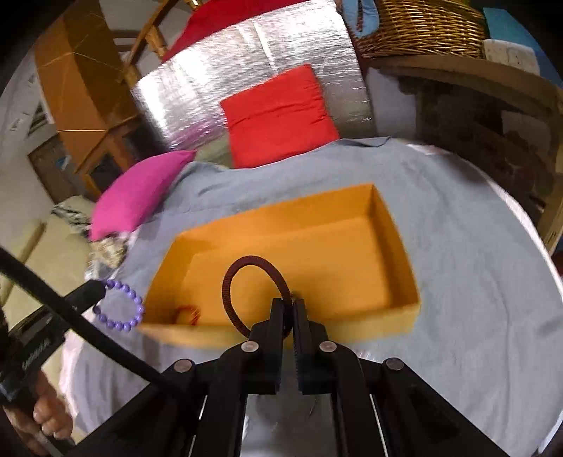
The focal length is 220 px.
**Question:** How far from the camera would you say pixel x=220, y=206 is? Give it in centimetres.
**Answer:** 54.0 centimetres

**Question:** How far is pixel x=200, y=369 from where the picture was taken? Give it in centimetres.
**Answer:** 6.8 centimetres

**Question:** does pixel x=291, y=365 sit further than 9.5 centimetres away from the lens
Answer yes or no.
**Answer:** yes

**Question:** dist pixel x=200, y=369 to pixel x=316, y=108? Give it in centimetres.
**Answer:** 81.4 centimetres

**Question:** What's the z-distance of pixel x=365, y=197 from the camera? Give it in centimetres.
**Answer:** 30.2 centimetres

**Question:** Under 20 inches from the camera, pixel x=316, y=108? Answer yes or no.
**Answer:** no

